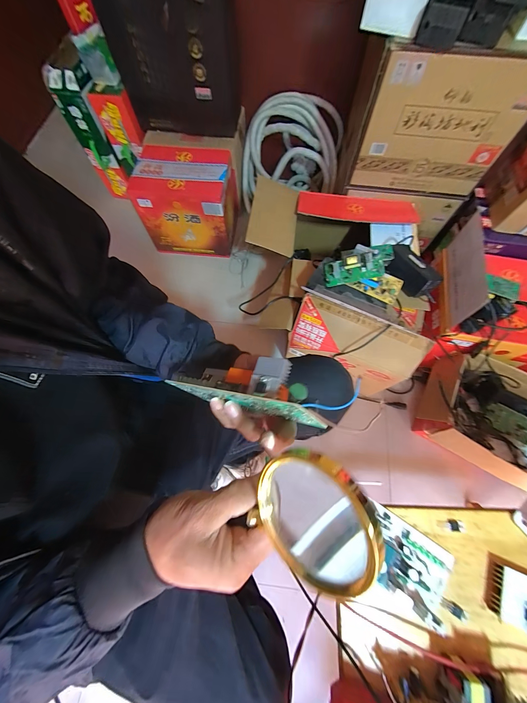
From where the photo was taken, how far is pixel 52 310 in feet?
0.774

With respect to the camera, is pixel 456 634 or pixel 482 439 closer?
pixel 456 634

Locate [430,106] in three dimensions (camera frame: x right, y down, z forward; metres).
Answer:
(0.404, -0.593, 0.629)

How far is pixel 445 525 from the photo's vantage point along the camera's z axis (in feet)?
0.995

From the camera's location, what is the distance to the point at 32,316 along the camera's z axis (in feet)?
0.714

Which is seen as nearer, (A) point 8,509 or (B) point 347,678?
(A) point 8,509

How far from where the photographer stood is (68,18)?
857mm

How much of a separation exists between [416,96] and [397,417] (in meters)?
0.877

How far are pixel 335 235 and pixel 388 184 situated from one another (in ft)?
0.746

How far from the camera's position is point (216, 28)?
2.237 feet

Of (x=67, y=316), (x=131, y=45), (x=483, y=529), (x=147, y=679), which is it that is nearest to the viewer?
(x=67, y=316)

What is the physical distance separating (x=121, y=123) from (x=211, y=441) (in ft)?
3.706

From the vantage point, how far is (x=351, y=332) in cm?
63.0

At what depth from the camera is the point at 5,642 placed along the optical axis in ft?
0.616

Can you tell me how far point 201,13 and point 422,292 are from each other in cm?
89.5

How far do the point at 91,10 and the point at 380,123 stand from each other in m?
0.975

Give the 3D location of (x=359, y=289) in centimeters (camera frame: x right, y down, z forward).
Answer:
(23.0, -14.8, 61.8)

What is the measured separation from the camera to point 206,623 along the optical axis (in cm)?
37.5

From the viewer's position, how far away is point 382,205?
2.852 feet

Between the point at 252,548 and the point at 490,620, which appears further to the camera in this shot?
the point at 490,620

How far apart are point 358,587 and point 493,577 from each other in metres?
0.253

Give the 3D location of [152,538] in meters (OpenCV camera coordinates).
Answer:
(-0.089, 0.150, 0.209)

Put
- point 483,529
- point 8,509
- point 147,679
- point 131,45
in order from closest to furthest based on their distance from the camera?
point 8,509 < point 483,529 < point 147,679 < point 131,45
